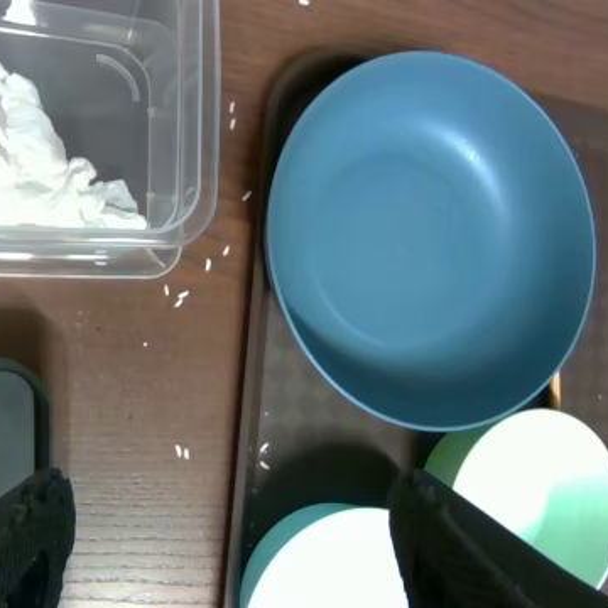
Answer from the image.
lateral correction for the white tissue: Left
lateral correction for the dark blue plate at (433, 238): Right
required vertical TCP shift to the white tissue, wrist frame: 15 mm up
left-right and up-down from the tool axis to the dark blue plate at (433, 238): 127 mm right, 41 mm down
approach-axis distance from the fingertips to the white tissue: 157 mm
